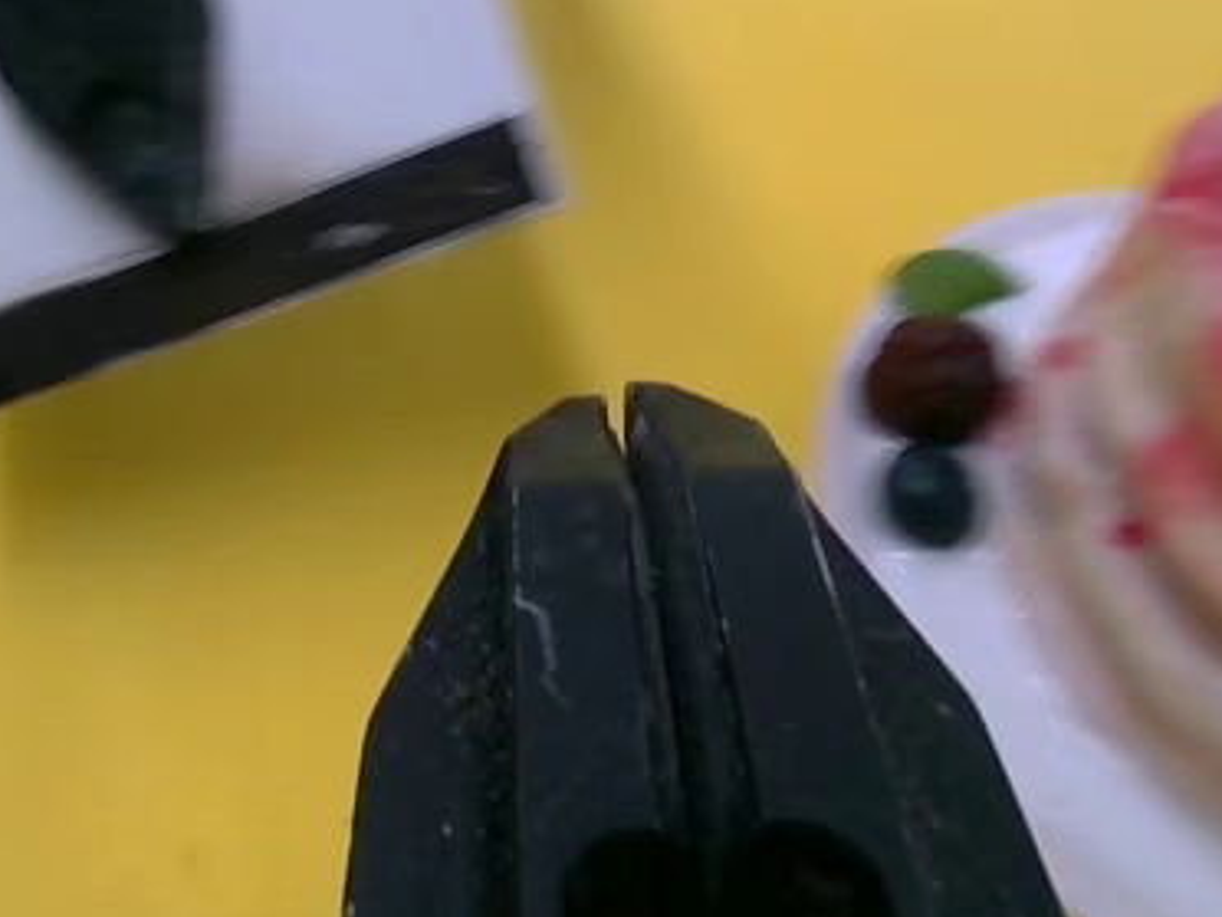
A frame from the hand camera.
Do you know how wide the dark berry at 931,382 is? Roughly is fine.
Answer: 2 centimetres.
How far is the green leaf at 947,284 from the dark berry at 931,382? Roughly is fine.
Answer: 2 centimetres.
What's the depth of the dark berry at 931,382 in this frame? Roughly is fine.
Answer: 18 centimetres.
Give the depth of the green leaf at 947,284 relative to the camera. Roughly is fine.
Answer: 19 centimetres.
